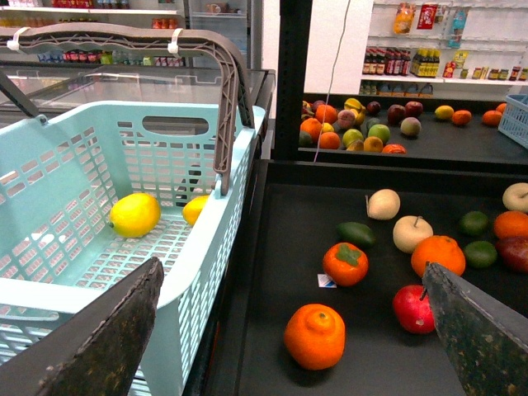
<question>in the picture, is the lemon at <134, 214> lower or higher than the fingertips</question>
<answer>higher</answer>
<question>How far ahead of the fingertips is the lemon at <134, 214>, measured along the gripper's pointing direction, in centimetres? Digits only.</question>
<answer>33.8</answer>
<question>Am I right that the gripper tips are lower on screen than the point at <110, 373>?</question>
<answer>no</answer>
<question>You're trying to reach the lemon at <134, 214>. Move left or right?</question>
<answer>left</answer>
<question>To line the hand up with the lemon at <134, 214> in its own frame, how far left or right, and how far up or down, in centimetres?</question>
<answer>left: 20.2, then down: 19.3</answer>
